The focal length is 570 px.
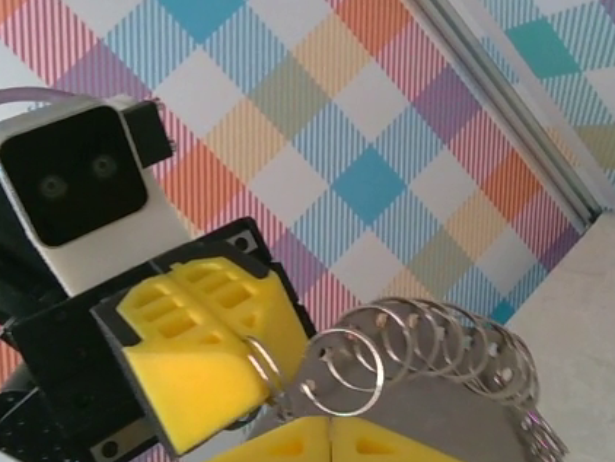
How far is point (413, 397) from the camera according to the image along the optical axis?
0.497 ft

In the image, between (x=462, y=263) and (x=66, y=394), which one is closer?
(x=66, y=394)

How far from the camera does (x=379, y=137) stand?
2.774 feet

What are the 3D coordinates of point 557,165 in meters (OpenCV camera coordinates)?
(0.401, -0.105, 0.906)

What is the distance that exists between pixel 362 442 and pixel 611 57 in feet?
2.340

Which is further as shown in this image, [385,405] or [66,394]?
[66,394]

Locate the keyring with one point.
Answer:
(481, 384)

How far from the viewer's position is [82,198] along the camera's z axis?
19.6cm

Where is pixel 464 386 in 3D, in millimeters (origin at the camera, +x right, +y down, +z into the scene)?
(44, 43, 158)

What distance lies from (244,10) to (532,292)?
59.5 centimetres

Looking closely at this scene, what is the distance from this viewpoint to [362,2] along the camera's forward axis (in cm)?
81.1

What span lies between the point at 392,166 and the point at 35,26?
509mm

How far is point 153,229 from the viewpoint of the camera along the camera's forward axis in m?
0.215

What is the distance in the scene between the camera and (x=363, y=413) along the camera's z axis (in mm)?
145

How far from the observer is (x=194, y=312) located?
0.167m

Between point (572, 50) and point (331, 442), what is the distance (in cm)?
74.3

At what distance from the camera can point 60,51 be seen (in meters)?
0.717

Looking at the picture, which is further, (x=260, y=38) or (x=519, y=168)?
(x=519, y=168)
